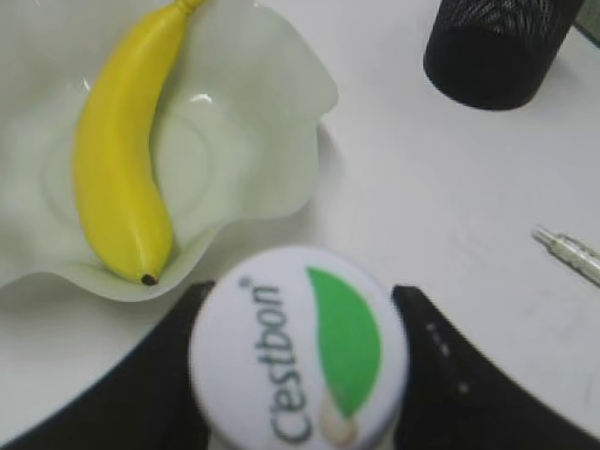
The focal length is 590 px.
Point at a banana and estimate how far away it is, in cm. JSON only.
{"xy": [123, 211], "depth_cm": 24.4}
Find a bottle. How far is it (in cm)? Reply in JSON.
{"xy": [298, 347], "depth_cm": 8.3}
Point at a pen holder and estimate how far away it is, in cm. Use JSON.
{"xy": [488, 9], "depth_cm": 33.5}
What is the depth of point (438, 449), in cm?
8.2
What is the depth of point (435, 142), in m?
0.354
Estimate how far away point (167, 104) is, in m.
0.347
